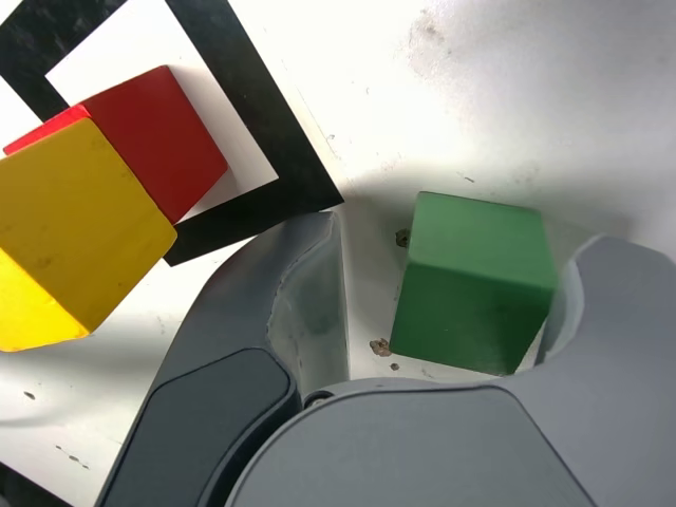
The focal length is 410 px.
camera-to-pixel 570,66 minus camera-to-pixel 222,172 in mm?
Approx. -42 mm.
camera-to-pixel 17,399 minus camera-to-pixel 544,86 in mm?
Approx. 239 mm.
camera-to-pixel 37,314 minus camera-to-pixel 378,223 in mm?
Approx. -61 mm.
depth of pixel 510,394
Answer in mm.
Approx. 58 mm.
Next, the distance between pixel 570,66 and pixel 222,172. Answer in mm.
Approx. 114 mm.
